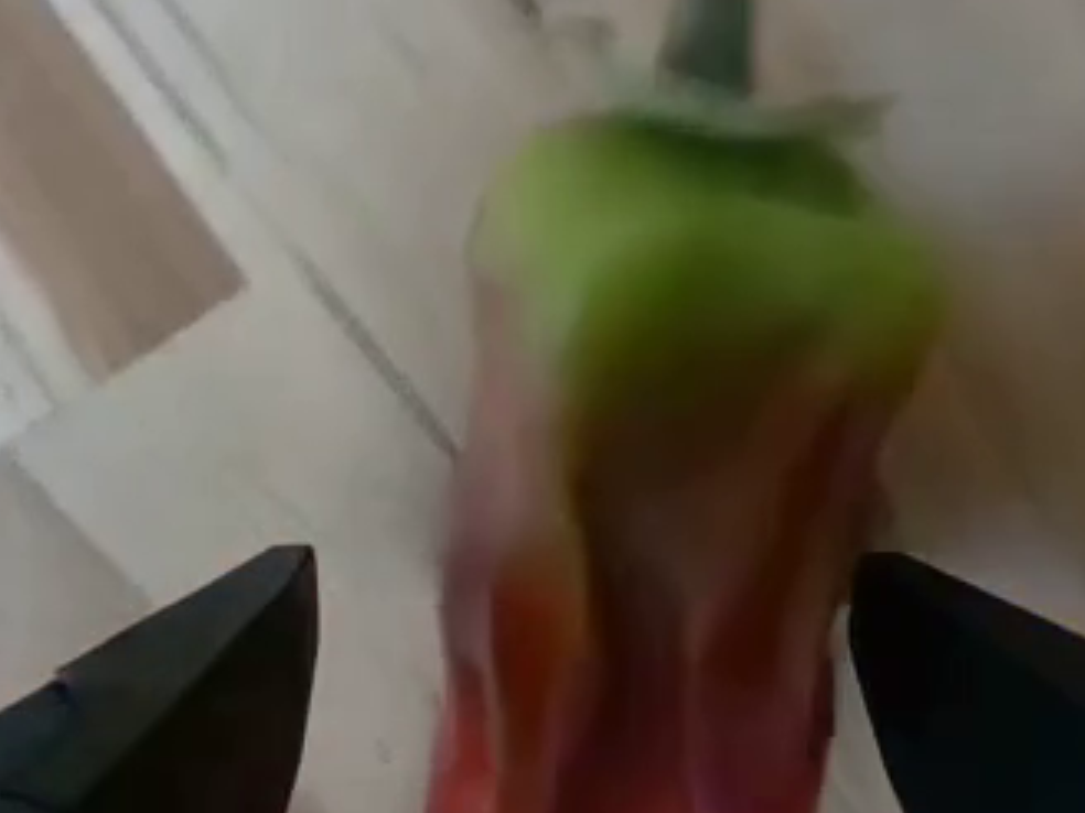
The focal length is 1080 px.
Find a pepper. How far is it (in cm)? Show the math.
Location: (640, 705)
Edges: (472, 416), (880, 455)
Span in pixels = √((880 - 472)² + (455 - 416)²) = 410 px
Actual span ≈ 3.8 cm
Depth = focal length × actual span / span in pixels = 1080 × 3.8 / 410 = 10.0 cm
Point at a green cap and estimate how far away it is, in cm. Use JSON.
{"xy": [702, 275], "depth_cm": 8.6}
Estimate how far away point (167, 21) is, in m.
0.10
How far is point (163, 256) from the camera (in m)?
0.11
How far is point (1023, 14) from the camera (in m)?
0.09
